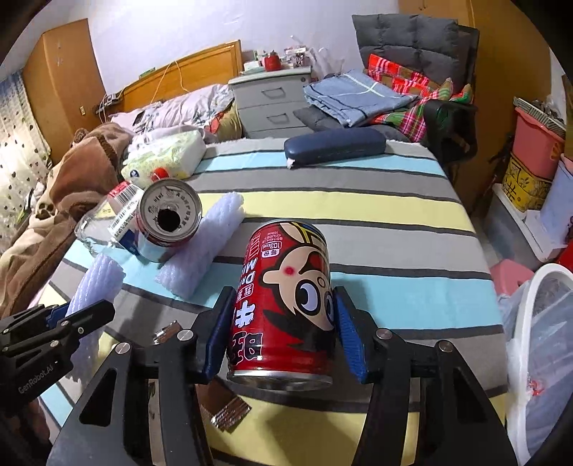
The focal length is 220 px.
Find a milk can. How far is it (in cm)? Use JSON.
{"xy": [286, 305], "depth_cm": 8.5}
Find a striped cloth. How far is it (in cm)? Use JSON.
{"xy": [358, 201], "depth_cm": 21.4}
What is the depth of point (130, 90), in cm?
116.4
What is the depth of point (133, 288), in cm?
18.0
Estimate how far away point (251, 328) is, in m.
0.081
